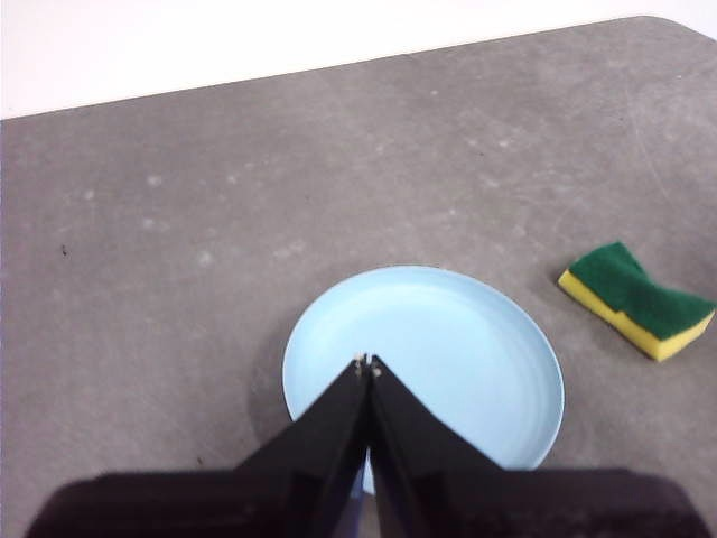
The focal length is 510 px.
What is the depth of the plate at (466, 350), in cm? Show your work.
True size: about 20.0 cm
Edge pixels: (295, 327), (562, 389)
Size in the image = sqrt((562 - 295)^2 + (389 - 327)^2) = 274 px
Distance from the camera = focal length * true size / size in the image = 510 * 20.0 / 274 = 37.2 cm
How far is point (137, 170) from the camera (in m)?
0.57
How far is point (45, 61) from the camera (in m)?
0.60
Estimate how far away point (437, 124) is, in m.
0.68
